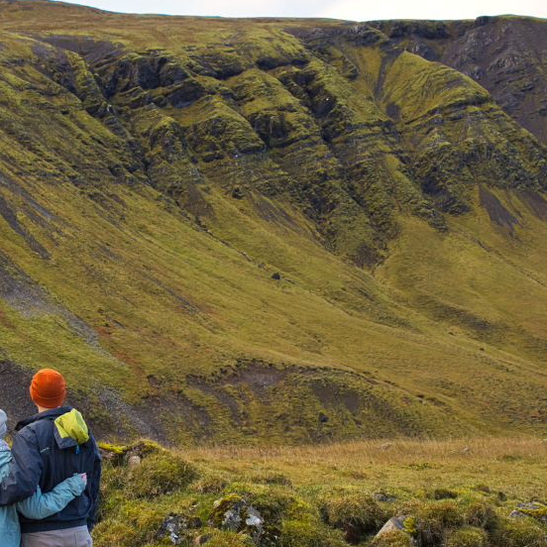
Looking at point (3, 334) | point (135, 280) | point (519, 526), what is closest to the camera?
point (519, 526)

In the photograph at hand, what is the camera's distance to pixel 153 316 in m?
58.5

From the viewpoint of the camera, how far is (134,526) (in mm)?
11154

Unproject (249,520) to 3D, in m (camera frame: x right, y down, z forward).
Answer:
(-0.42, 4.34, 11.28)

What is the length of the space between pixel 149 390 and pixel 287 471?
29297mm

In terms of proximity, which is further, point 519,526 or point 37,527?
point 519,526

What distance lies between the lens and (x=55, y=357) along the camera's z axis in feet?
149

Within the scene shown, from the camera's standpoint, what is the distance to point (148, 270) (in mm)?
67546

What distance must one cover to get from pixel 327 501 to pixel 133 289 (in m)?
51.3

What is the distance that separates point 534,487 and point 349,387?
36.5 m

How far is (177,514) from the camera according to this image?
453 inches

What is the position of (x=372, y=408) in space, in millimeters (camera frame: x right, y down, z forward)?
(7932, 11118, 54428)

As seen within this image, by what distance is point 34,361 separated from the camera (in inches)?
1709

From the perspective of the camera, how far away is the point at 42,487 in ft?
21.6

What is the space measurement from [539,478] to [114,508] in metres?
15.1

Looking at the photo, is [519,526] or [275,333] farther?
[275,333]

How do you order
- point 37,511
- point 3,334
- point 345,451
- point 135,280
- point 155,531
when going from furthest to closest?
point 135,280 → point 3,334 → point 345,451 → point 155,531 → point 37,511

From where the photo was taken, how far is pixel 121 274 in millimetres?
63666

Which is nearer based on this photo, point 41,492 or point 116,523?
point 41,492

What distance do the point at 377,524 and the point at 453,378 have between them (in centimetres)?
5530

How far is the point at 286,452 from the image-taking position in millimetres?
28674

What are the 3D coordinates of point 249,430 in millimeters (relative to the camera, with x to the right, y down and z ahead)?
(-1805, 11606, 48125)

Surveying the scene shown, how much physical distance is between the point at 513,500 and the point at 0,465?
529 inches
